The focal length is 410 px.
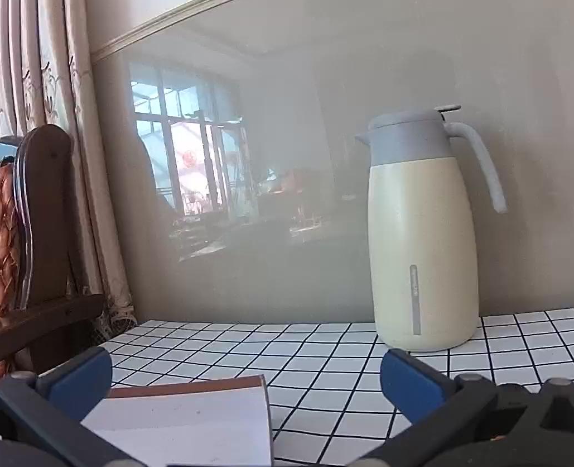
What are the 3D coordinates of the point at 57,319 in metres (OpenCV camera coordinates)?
(-0.374, 0.139, 0.596)

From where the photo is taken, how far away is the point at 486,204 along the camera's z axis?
0.525 meters

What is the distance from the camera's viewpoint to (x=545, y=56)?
1.517 ft

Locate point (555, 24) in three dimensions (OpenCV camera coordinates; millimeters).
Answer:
(390, -298, 447)

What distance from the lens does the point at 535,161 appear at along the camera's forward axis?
0.491 meters

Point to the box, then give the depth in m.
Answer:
(196, 418), 0.342 m

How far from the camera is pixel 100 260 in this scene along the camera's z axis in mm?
736

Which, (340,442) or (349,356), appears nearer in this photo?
(340,442)

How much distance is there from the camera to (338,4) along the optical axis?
0.561 metres

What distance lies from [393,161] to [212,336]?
36.1cm

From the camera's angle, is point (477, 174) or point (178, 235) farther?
point (178, 235)

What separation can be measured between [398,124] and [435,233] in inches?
4.86

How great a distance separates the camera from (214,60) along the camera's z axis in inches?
25.51

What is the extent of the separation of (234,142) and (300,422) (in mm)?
454

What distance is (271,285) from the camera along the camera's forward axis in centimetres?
66.0

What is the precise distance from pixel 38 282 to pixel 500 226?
0.736 m

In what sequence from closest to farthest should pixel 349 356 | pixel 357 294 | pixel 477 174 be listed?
pixel 349 356
pixel 477 174
pixel 357 294

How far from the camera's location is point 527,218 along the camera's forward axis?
19.88 inches

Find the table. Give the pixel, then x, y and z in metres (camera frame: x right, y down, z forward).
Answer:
(536, 348), at (0.279, 0.122, 0.387)
